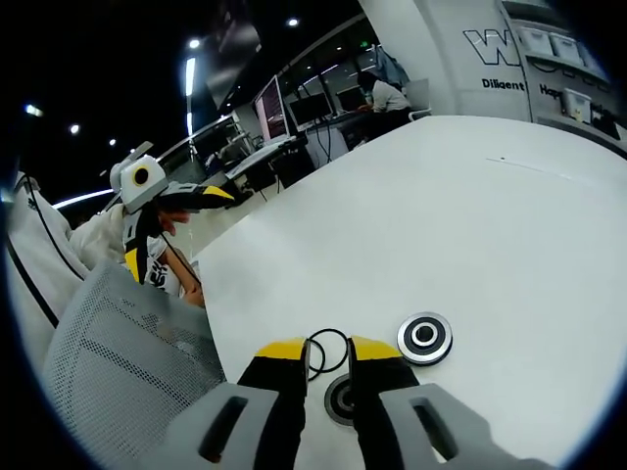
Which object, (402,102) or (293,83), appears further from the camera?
(293,83)

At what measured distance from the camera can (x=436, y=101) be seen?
1.604 m

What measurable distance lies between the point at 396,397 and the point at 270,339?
0.171 m

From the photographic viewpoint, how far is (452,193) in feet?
0.884

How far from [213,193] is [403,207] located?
10.56 inches

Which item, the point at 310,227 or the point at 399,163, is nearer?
the point at 310,227

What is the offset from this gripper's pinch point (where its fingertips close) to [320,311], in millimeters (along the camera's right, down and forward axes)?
(-6, 10, 76)

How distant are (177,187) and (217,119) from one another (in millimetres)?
5145

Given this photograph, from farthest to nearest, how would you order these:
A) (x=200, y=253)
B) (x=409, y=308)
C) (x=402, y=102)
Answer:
1. (x=402, y=102)
2. (x=200, y=253)
3. (x=409, y=308)

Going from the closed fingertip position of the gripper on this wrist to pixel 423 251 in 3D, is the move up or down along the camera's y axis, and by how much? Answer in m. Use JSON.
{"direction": "up", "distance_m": 0.050}

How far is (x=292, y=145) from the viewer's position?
67.5cm

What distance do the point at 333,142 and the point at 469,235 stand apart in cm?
210.5

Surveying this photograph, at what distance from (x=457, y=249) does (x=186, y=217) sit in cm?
37.6

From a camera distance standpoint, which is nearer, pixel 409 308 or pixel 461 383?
pixel 461 383

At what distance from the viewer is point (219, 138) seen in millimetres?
3242

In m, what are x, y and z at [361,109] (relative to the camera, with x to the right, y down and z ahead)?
(0.453, -1.531, 2.037)

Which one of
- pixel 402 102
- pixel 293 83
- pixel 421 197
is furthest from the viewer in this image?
pixel 293 83

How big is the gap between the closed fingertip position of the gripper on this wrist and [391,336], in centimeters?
6.1

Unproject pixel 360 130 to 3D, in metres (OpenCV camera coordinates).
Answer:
(0.378, -1.123, 1.885)

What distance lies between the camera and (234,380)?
0.162m

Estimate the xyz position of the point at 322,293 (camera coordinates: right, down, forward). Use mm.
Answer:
(0, 57, 221)

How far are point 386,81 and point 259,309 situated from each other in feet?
8.015

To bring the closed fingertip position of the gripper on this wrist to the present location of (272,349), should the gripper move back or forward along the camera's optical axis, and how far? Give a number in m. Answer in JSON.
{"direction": "back", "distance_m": 0.037}

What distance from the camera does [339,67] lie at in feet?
9.416

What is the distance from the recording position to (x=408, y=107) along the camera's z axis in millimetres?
1603

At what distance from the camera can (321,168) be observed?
0.606 metres

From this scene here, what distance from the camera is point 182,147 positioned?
384.5cm
